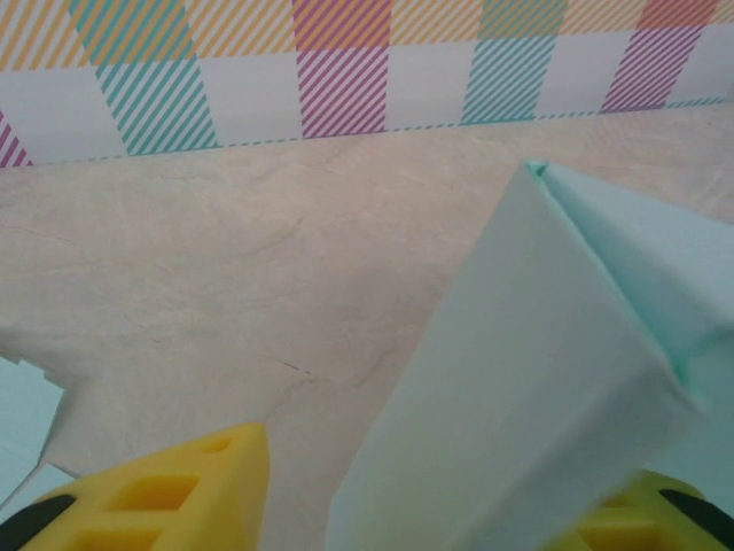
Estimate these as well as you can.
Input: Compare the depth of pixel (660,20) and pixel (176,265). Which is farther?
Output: pixel (660,20)
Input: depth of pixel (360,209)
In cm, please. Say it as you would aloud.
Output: thirty-eight centimetres
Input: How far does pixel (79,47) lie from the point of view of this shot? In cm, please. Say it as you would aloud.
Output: thirty-seven centimetres
